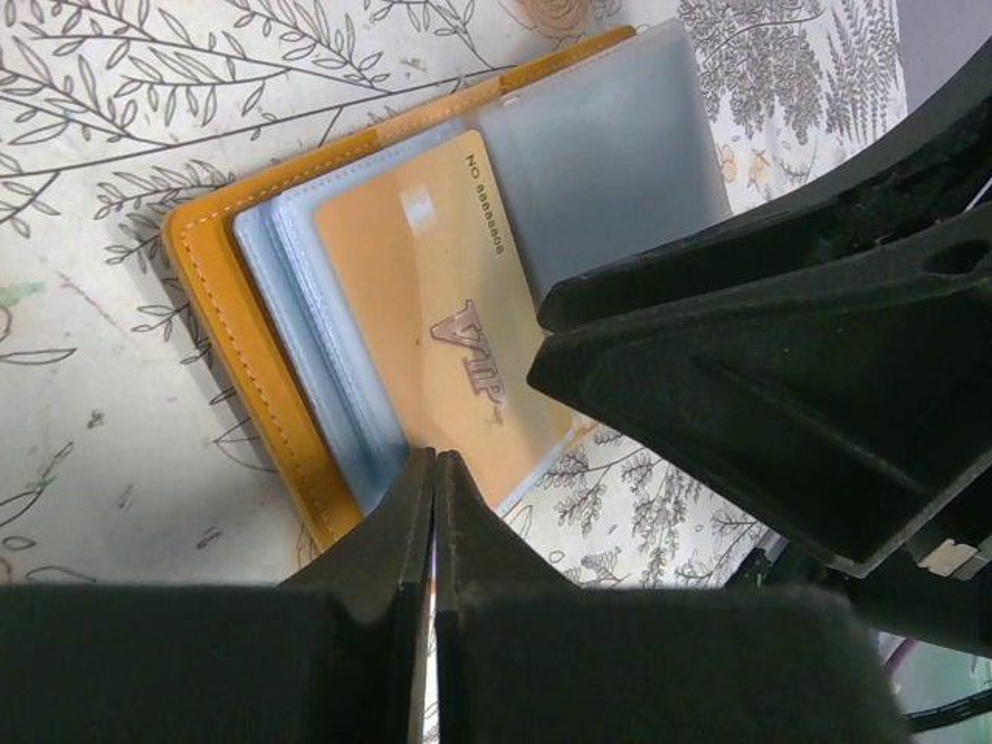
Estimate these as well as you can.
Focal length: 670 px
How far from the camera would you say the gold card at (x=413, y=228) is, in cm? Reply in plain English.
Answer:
The range from the camera to the gold card at (x=413, y=228) is 14.4 centimetres.
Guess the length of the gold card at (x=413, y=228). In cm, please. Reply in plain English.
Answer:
At full length, the gold card at (x=413, y=228) measures close to 8.3 centimetres.
